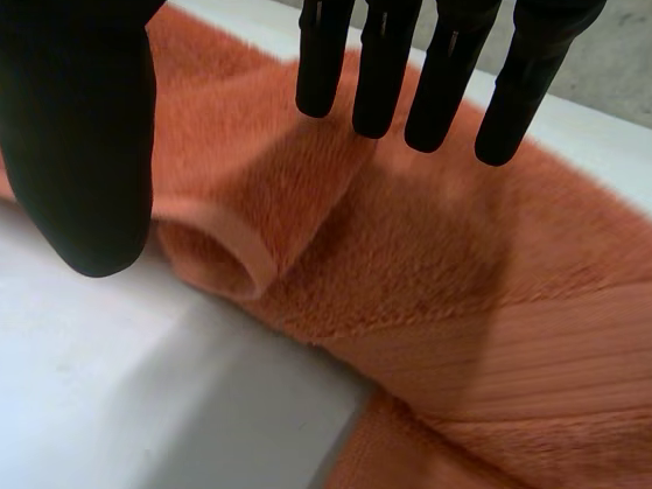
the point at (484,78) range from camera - 60.6 centimeters
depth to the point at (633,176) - 42.8 centimeters
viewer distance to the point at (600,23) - 56.8 centimeters
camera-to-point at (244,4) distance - 62.3 centimeters
